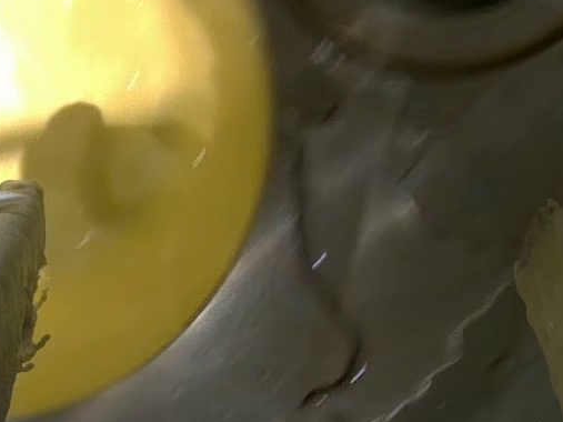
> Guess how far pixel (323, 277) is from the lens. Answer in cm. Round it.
Approx. 21 cm
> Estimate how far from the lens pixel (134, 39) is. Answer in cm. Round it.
Approx. 18 cm
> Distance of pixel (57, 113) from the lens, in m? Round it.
Approx. 0.18 m
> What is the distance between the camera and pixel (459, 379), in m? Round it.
Approx. 0.24 m
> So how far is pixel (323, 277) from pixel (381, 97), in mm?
Approx. 54 mm
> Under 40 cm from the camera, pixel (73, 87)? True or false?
True
